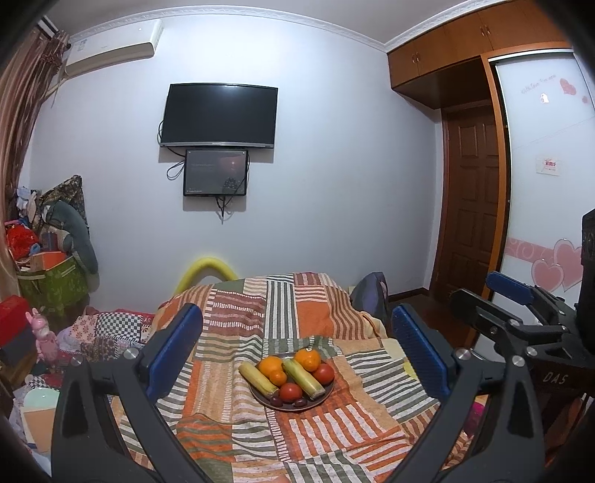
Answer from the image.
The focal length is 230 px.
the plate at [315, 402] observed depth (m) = 0.38
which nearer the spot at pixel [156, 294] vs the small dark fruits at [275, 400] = small dark fruits at [275, 400]
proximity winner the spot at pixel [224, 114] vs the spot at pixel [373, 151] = spot at pixel [224, 114]
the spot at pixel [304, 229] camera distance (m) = 1.62
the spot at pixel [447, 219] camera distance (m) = 1.94
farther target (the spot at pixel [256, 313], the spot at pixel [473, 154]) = spot at pixel [473, 154]
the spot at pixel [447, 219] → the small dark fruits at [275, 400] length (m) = 2.26
